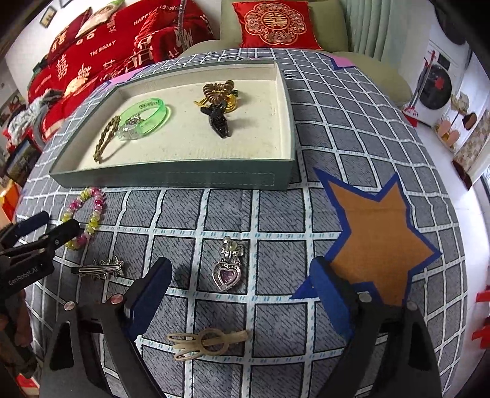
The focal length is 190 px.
Give me the width of the heart pendant, please. I need it in inches. Just the number.
Answer:
0.7
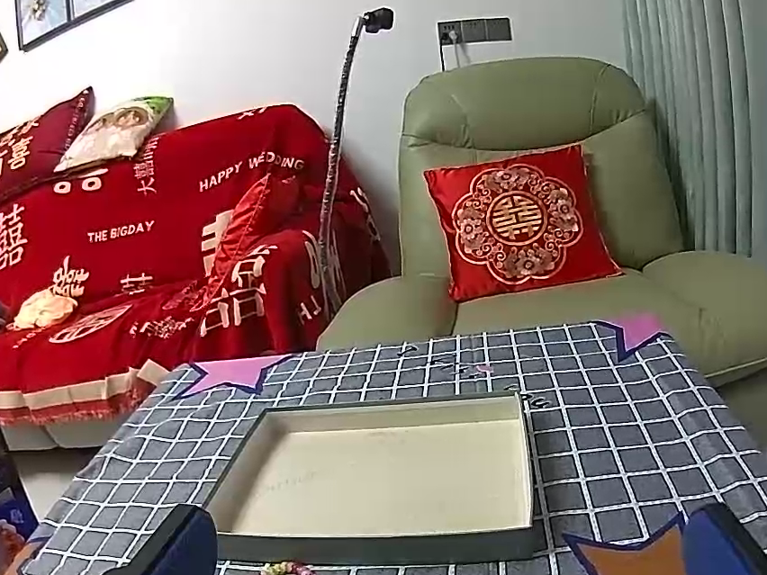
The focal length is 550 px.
Give me the width of the red embroidered cushion at pixel (519, 223), please. I need it in inches. Just the number.
Answer:
14.6
